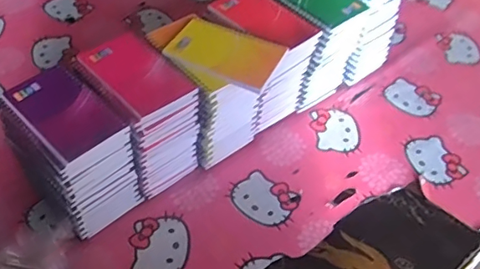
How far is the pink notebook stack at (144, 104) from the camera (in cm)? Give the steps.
Edges: (114, 38), (188, 174)
Actual size ≈ 19.4 cm
Apparent size = √((188 - 114)² + (174 - 38)²) = 155 px
Focal length ≈ 540 px
Distance = focal length · actual size / apparent size = 540 · 19.4 / 155 = 67.6 cm
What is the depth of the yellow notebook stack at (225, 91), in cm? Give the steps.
Edges: (189, 15), (244, 146)
Actual size ≈ 18.7 cm
Apparent size = √((244 - 189)² + (146 - 15)²) = 142 px
Distance = focal length · actual size / apparent size = 540 · 18.7 / 142 = 71.1 cm
